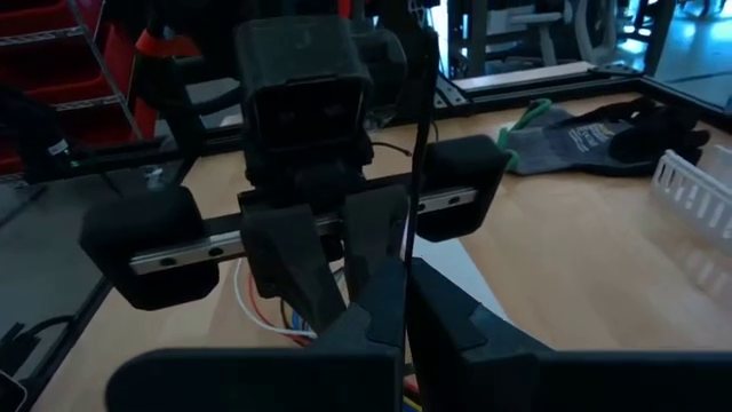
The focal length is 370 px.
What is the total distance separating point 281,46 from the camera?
0.461 feet

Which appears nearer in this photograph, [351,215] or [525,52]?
[351,215]

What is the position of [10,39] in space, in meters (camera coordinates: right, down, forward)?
(-1.647, -0.774, 1.686)

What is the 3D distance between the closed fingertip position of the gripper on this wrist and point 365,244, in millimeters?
45

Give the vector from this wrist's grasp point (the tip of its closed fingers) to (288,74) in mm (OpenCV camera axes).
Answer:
(-40, -67, 26)

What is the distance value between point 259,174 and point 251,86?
0.05 metres

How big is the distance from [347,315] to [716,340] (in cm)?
30.3

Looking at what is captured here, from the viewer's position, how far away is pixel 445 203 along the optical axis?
0.19 metres

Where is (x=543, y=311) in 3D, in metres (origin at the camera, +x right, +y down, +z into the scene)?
(0.133, 0.079, 0.281)

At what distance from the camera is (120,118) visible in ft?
6.52

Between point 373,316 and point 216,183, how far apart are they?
0.50m

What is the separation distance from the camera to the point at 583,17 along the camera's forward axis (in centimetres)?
191.1

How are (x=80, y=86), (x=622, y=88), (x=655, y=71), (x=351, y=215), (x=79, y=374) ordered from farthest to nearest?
(x=655, y=71), (x=80, y=86), (x=622, y=88), (x=79, y=374), (x=351, y=215)

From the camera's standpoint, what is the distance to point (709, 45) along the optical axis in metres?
3.06

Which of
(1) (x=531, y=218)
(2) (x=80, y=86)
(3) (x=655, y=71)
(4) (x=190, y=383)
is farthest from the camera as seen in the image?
(3) (x=655, y=71)

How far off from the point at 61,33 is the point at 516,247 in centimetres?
227.1

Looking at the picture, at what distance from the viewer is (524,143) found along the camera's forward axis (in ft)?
1.50

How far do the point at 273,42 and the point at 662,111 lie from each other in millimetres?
486

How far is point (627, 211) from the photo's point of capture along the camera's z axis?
1.195ft

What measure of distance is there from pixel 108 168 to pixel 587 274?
68.6cm

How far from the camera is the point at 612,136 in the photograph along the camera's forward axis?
43.7 centimetres

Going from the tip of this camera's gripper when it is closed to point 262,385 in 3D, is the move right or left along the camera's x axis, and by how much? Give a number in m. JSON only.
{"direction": "left", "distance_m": 0.021}

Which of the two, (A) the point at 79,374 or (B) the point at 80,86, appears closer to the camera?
(A) the point at 79,374

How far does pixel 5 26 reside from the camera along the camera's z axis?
1.66 metres

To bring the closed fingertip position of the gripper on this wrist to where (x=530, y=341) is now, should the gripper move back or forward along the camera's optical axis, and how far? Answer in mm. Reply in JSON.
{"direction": "back", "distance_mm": 49}

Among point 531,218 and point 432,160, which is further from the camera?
point 531,218

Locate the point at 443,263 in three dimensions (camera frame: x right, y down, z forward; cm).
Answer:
(6.6, 5.0, 33.1)
